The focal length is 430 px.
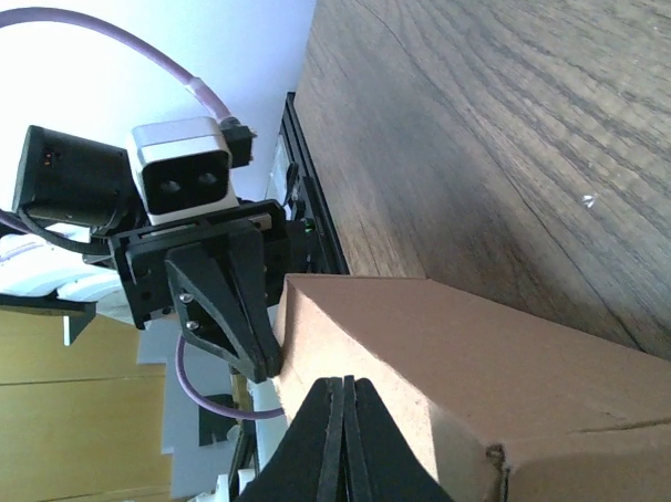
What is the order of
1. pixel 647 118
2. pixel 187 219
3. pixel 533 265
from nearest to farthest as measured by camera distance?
pixel 647 118
pixel 533 265
pixel 187 219

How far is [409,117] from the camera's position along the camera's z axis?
0.989 ft

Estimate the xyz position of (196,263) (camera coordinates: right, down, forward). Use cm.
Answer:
(-7.3, 0.7, 22.7)

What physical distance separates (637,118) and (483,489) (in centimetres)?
14.0

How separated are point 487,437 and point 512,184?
0.16 meters

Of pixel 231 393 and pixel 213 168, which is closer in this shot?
pixel 213 168

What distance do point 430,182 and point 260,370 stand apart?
154mm

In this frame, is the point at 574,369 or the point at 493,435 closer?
the point at 493,435

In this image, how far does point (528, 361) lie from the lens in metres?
0.12

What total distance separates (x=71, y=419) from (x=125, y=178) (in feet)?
11.51

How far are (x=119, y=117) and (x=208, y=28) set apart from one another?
0.19 meters

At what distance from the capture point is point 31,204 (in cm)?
25.3

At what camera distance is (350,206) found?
1.318 feet

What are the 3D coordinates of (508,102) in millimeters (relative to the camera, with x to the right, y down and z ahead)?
(85, -73, 209)

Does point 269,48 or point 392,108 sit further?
point 269,48

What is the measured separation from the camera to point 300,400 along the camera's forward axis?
0.18 metres

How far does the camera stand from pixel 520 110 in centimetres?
20.0

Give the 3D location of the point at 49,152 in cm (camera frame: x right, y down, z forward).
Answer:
(-16.9, -5.9, 25.2)

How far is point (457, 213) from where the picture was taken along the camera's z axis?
244mm

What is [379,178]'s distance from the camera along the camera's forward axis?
1.134ft

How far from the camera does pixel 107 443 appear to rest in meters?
3.04

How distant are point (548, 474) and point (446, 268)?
18.7cm

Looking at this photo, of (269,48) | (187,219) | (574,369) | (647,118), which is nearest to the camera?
(574,369)
